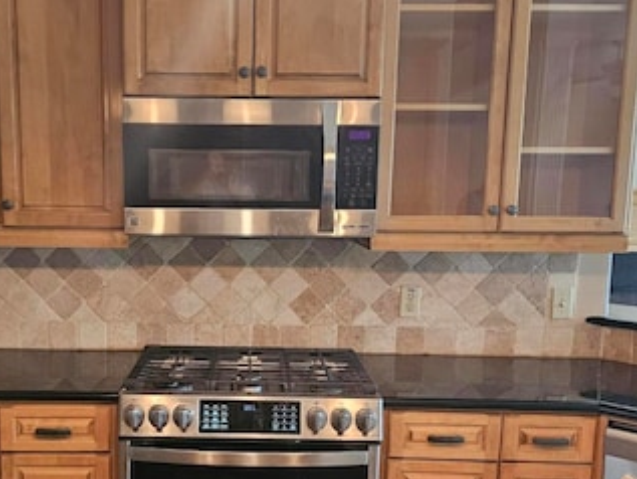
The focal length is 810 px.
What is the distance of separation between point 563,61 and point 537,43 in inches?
4.1

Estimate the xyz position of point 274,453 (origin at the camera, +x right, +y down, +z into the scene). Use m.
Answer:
(-0.13, 0.63, 2.33)

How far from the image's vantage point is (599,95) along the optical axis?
2.82 m

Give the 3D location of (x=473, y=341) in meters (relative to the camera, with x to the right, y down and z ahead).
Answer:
(0.58, 0.39, 3.13)

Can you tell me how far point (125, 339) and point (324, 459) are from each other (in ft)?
3.33

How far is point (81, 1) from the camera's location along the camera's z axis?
8.59 ft

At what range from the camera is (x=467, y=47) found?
9.19ft

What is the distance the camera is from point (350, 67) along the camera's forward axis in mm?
2647

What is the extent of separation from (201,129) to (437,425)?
1.17m

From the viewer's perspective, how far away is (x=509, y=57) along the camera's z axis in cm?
276

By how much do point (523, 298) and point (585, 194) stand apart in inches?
19.4

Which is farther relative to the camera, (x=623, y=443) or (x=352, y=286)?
(x=352, y=286)

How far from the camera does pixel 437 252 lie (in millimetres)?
3003

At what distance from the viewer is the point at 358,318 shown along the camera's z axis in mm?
3090

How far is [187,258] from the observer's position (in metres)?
3.02

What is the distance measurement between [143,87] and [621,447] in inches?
71.4

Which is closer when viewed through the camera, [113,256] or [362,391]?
[362,391]

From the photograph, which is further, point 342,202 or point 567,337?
point 567,337

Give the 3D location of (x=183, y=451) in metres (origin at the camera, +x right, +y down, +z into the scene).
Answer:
(-0.40, 0.63, 2.32)

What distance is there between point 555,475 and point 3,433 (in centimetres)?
169

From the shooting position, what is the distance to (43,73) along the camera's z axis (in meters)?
2.61
